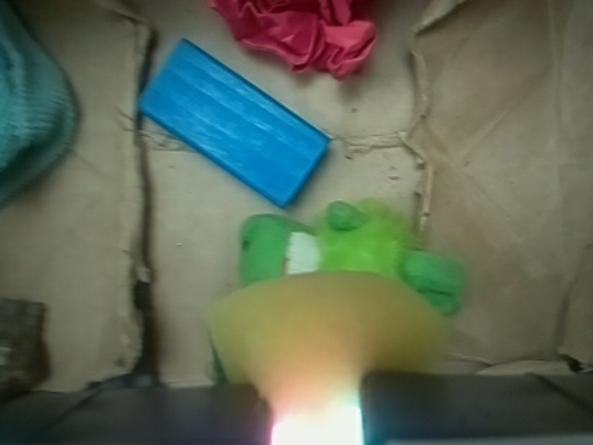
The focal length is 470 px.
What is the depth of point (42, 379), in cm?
17.9
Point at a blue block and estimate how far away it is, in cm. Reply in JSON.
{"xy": [199, 100], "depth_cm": 16.2}
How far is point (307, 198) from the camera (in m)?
0.178
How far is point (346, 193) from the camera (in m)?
0.178
